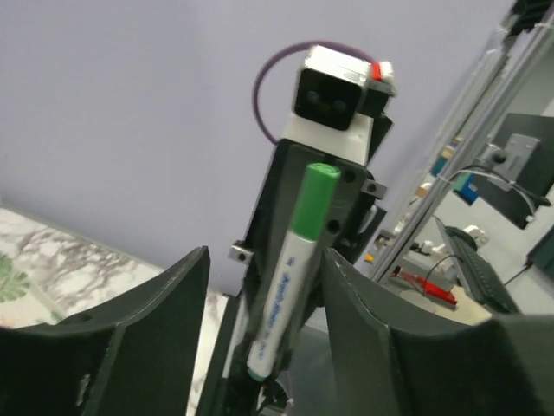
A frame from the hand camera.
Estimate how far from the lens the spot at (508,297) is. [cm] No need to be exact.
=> 73 centimetres.
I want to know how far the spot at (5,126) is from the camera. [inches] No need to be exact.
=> 32 inches or so.
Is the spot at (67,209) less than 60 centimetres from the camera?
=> no
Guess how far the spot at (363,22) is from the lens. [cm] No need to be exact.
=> 72 centimetres or so.
